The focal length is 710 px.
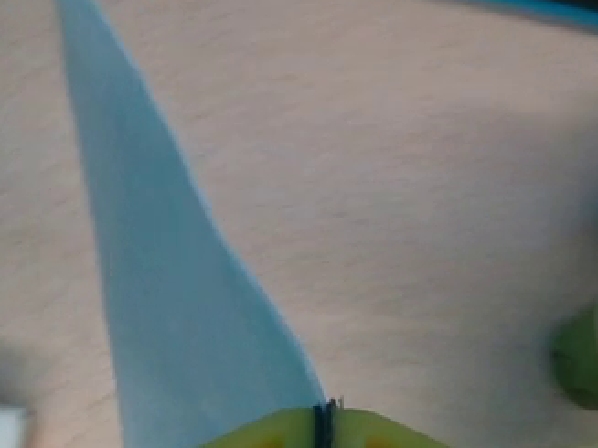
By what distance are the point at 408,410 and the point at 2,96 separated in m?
0.34

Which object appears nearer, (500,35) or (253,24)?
(253,24)

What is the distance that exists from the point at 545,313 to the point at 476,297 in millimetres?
56

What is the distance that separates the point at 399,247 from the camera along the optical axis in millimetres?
514

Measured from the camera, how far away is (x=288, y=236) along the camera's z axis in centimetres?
49.5

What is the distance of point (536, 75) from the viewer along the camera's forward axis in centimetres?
61.2

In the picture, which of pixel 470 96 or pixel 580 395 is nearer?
pixel 580 395

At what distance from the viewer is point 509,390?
1.623 feet

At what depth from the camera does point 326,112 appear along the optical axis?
542 mm

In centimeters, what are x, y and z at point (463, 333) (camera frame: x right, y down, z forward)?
(11.6, 7.7, 50.2)

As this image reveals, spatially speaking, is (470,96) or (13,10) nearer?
(13,10)

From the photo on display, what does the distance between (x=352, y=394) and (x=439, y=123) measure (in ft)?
0.75

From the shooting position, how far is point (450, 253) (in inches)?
20.60

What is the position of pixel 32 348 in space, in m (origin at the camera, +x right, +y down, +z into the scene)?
(-0.158, 0.073, 0.428)

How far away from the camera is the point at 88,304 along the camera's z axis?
445 millimetres

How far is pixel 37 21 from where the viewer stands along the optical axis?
509 millimetres

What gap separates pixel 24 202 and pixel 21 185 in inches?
0.46
